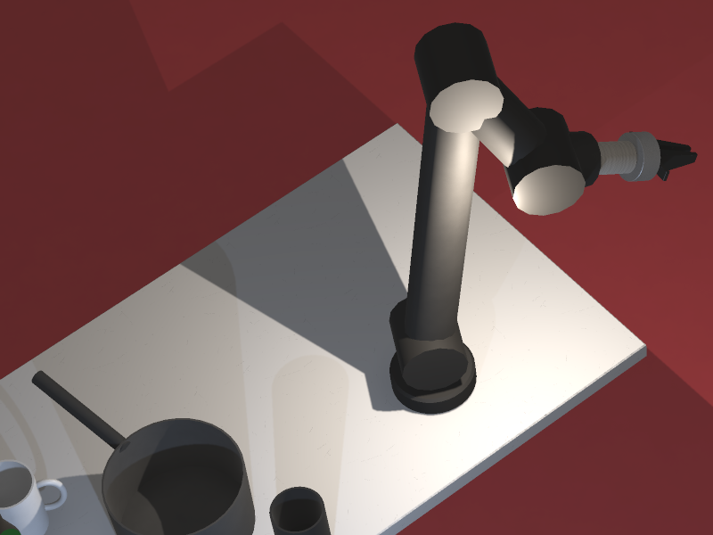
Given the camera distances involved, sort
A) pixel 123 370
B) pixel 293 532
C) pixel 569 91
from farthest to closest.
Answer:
pixel 569 91, pixel 123 370, pixel 293 532

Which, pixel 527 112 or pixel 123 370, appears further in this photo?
pixel 123 370

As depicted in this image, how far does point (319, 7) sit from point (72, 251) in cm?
77.9

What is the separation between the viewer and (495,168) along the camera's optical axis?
4827mm

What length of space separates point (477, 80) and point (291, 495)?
68.3cm

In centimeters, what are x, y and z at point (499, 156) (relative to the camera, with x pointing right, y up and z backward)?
(18.2, 14.1, -314.5)

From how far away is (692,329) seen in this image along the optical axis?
4.53 metres

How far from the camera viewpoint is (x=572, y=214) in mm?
4733

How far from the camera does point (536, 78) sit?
4966mm

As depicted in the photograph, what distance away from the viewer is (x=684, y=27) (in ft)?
16.43

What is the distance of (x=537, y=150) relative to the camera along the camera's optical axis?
3.13 meters

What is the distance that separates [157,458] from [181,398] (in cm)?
14.1

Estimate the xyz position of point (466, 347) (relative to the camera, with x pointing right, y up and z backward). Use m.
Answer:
(0.159, -0.115, -3.572)

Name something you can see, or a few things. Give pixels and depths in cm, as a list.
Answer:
- pot (168, 474): 352.7 cm

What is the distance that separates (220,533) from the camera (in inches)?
132.14

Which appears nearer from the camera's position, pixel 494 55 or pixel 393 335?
pixel 393 335

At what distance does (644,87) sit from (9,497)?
6.188ft

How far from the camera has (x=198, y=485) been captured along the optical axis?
350.9 centimetres
